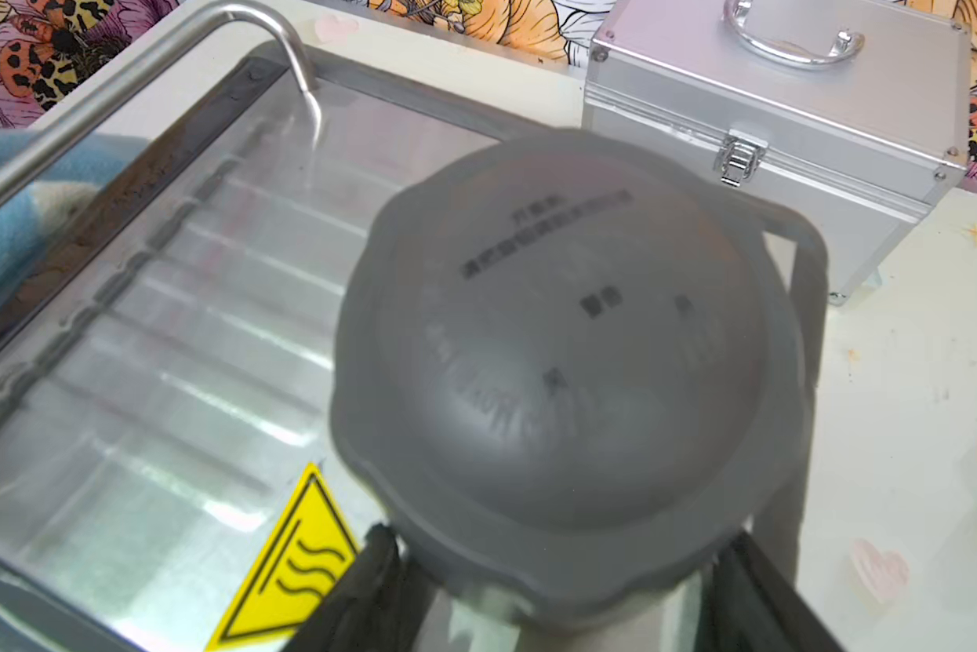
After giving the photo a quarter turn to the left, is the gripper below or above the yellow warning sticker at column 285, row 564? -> Above
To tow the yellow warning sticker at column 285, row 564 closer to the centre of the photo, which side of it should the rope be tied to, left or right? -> Right
